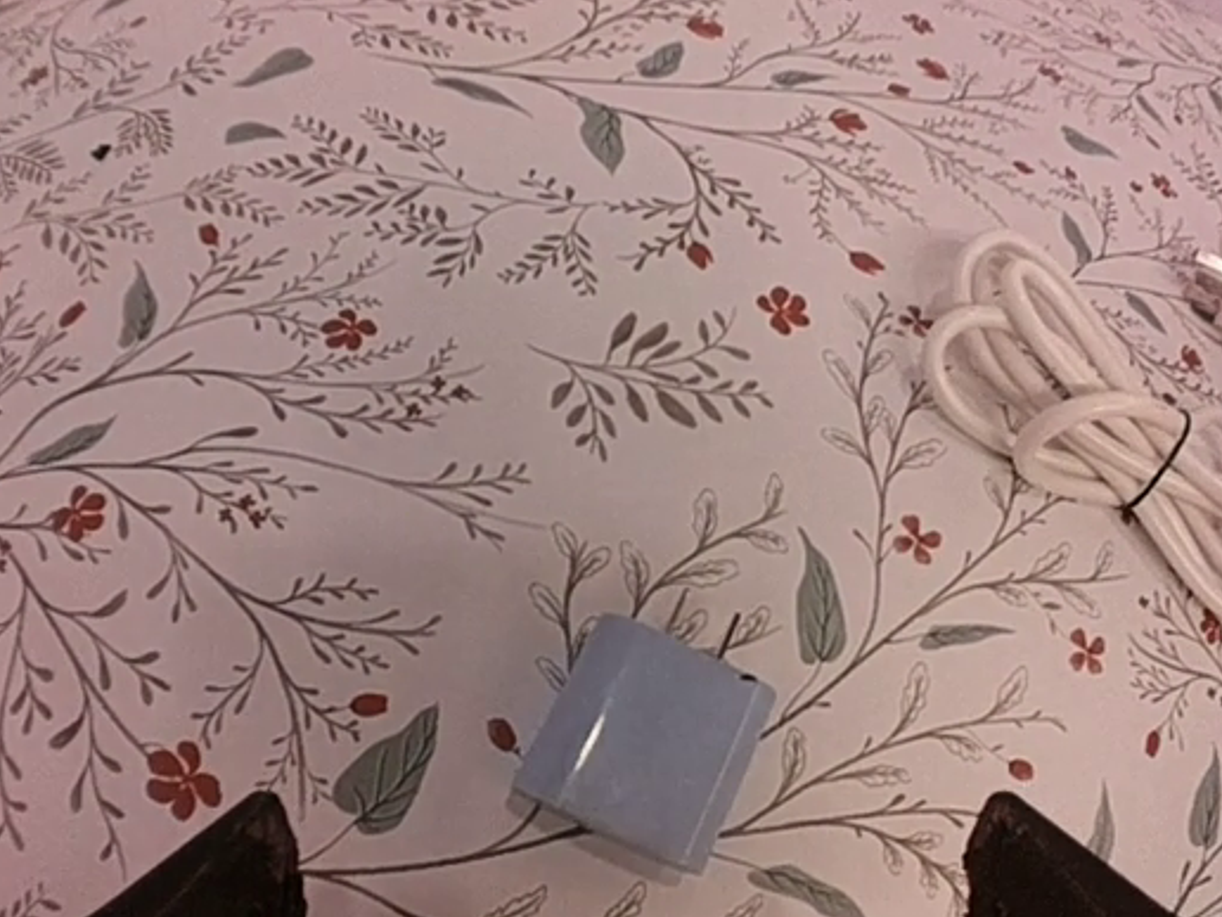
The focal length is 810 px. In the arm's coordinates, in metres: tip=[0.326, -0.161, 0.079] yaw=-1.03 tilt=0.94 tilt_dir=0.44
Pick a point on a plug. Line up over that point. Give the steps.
Plug: at (642, 740)
Going straight down, the gripper lands at: (579, 850)
Gap right in the picture ≈ 0.010 m
Gap up in the picture ≈ 0.022 m
Picture right, in the arm's axes = (cos(yaw), sin(yaw)) = (cos(-1.03), sin(-1.03)) = (0.515, -0.857)
Picture up, in the arm's axes = (-sin(yaw), cos(yaw)) = (0.857, 0.515)
Move = gap right × picture right + gap up × picture up = 0.010 × (0.515, -0.857) + 0.022 × (0.857, 0.515) = (0.024, 0.003) m
Target = tip + move = (0.326, -0.161) + (0.024, 0.003) = (0.350, -0.158) m
Length of the move = √(0.024² + 0.003²) = 0.024 m
Lined up to begin with (within 0.02 m)? 0.024 ≥ 0.02, so no
